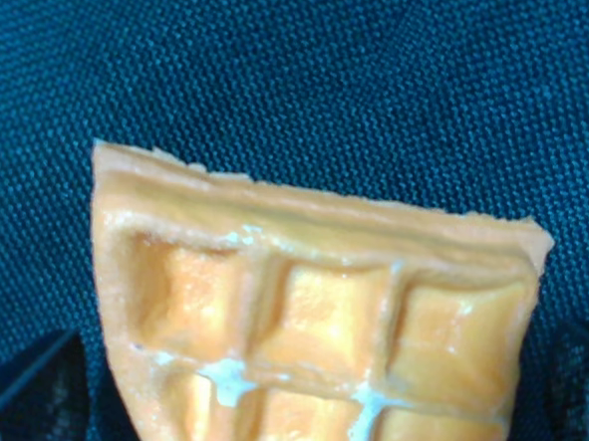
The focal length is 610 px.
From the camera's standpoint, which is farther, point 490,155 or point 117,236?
point 490,155

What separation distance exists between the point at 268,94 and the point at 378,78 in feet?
0.073

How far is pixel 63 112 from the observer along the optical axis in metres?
0.124

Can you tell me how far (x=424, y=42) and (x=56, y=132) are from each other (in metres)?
0.076

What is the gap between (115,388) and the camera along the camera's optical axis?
134mm

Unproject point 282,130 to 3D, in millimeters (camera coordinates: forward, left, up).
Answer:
(124, 2, 18)

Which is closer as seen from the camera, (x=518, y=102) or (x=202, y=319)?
(x=202, y=319)

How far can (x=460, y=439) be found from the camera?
104 millimetres

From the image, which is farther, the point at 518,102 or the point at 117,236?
the point at 518,102

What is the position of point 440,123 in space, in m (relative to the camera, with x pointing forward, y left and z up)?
(0.123, -0.029, 0.020)

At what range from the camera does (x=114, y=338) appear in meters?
0.098

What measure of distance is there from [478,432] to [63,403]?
0.250ft

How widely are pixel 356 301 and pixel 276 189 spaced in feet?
0.078

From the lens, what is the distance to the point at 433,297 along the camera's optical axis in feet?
0.339

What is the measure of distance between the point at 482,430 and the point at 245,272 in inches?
1.88

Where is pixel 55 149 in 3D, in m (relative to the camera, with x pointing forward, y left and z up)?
(0.125, 0.049, 0.014)

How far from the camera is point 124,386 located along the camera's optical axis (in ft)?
0.327

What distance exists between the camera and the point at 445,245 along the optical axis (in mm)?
101

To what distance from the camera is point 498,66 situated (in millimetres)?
121

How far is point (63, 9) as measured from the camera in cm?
12.0
